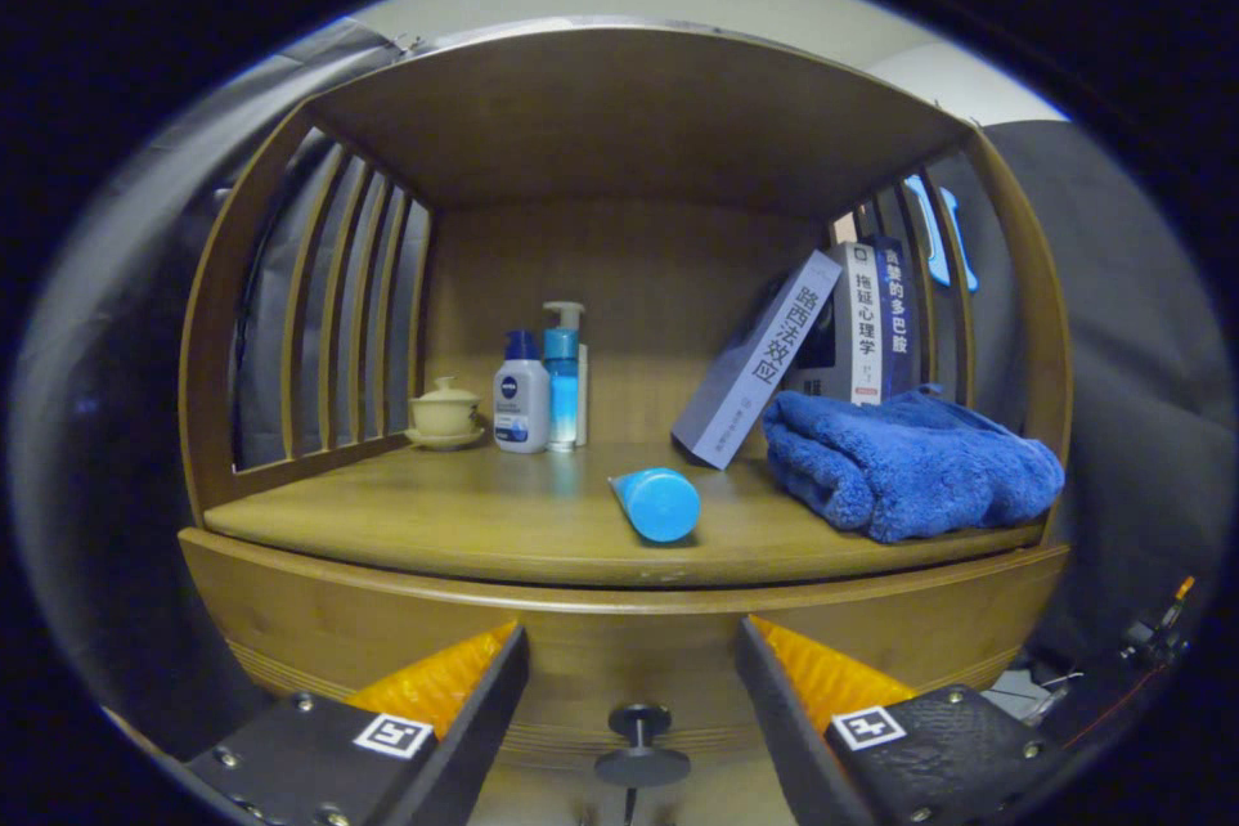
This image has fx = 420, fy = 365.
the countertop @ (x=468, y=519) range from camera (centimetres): 20.9
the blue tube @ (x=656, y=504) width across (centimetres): 3.2
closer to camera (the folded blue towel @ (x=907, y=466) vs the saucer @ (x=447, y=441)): folded blue towel
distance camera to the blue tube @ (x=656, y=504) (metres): 0.176
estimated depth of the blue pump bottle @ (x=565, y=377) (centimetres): 43.1
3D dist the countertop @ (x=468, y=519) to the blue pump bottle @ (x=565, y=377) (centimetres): 26.4
